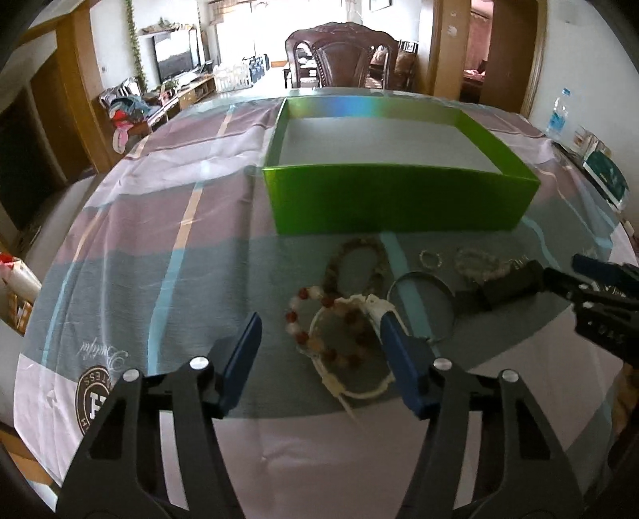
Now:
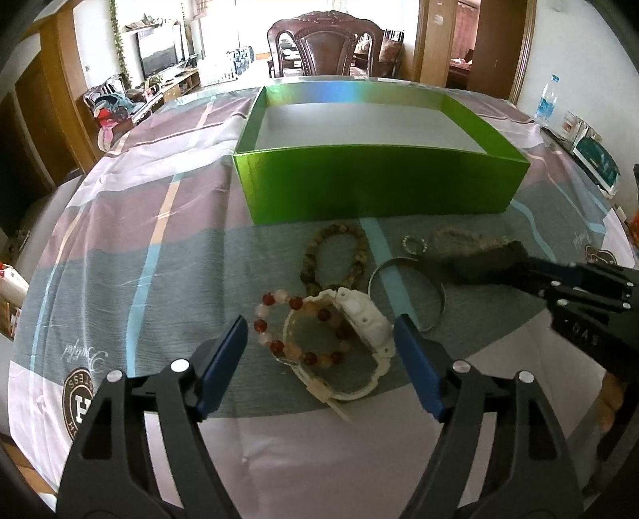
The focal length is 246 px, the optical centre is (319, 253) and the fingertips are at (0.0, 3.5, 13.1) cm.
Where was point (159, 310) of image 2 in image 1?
[183, 313]
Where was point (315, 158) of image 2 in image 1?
[339, 175]
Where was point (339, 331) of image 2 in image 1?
[360, 336]
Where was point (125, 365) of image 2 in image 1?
[146, 366]
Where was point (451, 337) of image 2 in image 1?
[462, 348]
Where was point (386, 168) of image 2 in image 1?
[408, 186]
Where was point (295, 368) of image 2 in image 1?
[315, 360]
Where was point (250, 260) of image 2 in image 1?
[274, 269]
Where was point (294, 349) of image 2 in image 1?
[316, 344]
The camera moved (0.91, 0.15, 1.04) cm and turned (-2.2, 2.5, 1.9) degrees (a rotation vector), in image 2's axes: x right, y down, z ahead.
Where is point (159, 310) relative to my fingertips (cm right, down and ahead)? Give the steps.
Match in image 1: (183, 313)
Lens distortion: too large to triangulate
Estimated depth ≈ 16.1 cm
Right of the camera ≈ -12.7 cm
Down from the camera ≈ 4.5 cm
Offset = (right, down, depth) − fingertips = (-12.7, 4.5, 16.1) − (0.0, 3.5, 13.1) = (-12.7, 1.0, 3.0) cm
Between the fingers? no
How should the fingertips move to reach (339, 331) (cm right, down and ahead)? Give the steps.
Match in image 1: (360, 336)
Lens distortion: too large to triangulate
Estimated depth ≈ 14.5 cm
Right of the camera = (x − centre x) × depth / focal length = (339 − 319) × 14.5 / 246 = 1.2 cm
Down from the camera = (y − centre y) × depth / focal length = (331 − 253) × 14.5 / 246 = 4.6 cm
Offset = (right, down, depth) − fingertips = (1.2, 4.6, 14.5) − (0.0, 3.5, 13.1) = (1.2, 1.1, 1.4) cm
Between the fingers? maybe
